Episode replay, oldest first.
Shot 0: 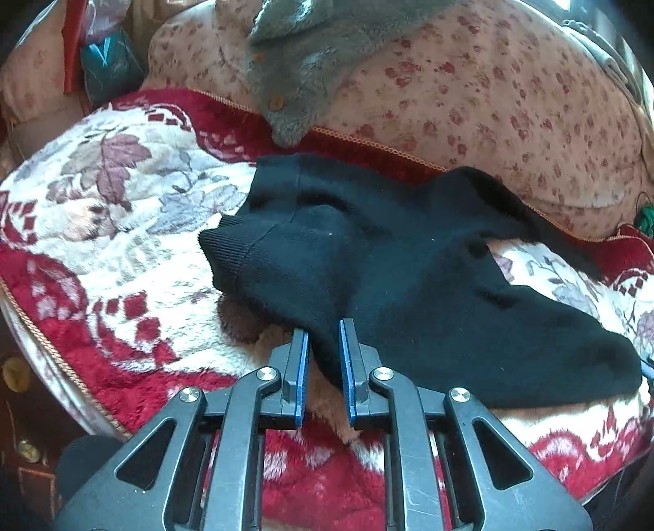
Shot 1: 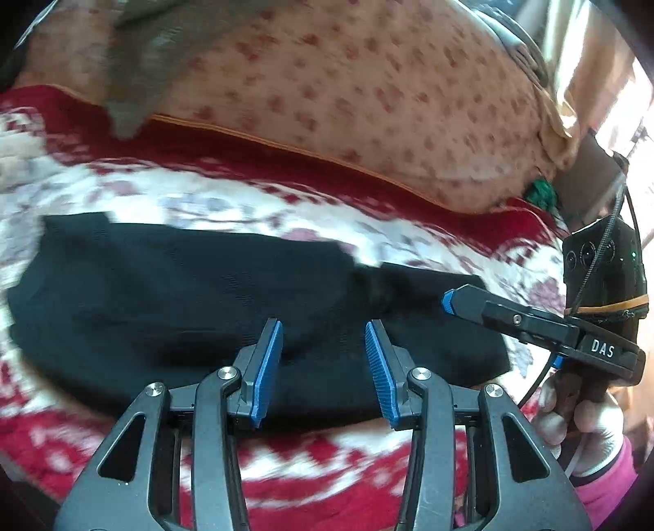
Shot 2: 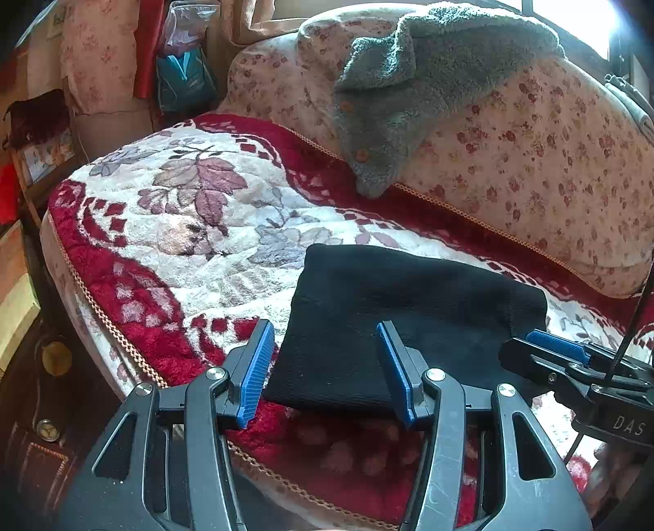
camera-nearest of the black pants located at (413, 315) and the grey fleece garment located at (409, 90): The black pants.
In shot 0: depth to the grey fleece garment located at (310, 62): 0.315 m.
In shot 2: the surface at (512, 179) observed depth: 0.382 m.
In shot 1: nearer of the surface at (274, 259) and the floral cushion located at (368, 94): The surface at (274, 259).
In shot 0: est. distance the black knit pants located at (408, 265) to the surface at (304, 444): 0.150 m.
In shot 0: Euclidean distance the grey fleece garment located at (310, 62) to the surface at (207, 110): 0.222 m.
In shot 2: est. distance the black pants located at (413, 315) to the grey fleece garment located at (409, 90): 0.452 m.
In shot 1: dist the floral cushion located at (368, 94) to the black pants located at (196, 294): 0.428 m.
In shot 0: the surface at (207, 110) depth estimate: 0.384 m.
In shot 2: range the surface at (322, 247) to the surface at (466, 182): 0.372 m.
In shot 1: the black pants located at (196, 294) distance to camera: 0.153 m.
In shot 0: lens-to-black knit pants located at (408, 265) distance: 0.191 m.
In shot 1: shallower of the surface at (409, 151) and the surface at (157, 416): The surface at (157, 416).
